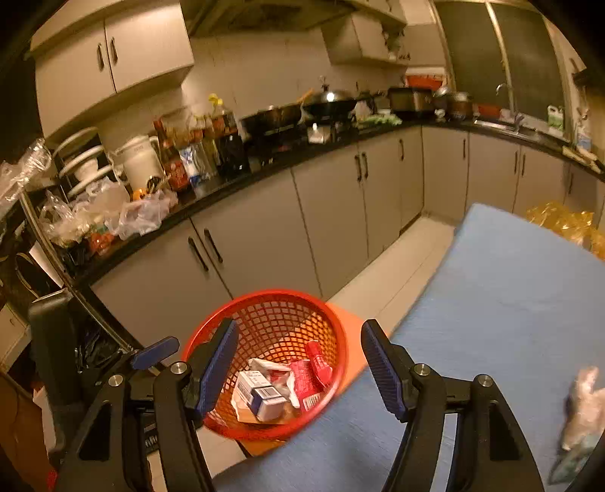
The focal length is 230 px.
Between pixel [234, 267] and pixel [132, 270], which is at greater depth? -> pixel [234, 267]
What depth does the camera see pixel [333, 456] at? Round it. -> 14 cm
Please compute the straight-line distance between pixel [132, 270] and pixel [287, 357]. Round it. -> 52 cm
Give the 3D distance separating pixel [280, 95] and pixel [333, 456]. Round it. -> 152 cm
